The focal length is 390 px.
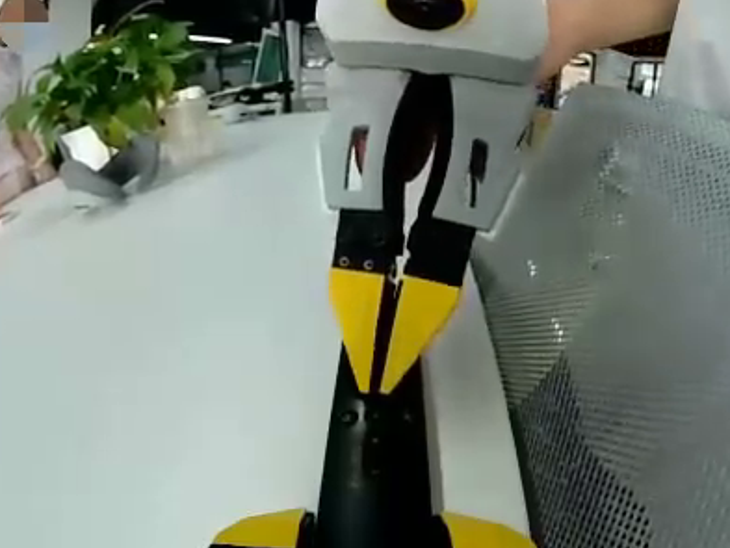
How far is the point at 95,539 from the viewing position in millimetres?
101

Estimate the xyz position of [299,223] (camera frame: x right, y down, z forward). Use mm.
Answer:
(-61, -48, 365)

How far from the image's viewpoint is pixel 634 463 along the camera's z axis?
0.353ft

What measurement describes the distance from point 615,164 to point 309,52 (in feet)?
20.473

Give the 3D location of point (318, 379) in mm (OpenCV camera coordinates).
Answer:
(-23, 51, 186)

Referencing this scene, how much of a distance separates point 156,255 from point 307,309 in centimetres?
17.9

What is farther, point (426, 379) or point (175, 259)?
point (175, 259)

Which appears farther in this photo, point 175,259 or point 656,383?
point 175,259

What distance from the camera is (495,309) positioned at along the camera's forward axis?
0.793 ft

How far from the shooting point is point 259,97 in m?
1.519

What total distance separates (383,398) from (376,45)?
0.138m

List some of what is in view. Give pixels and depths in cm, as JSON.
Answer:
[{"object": "white table", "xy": [80, 379], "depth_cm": 18.1}, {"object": "black remote control", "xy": [374, 482], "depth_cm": 12.2}, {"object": "potted plant", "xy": [108, 91], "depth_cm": 47.5}]

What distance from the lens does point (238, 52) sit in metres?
5.179

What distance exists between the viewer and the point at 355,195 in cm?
15.1

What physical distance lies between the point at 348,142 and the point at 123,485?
0.172 m

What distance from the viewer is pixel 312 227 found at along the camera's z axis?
35.8cm

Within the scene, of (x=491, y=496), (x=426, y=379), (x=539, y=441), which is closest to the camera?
(x=491, y=496)

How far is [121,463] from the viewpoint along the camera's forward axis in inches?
5.35
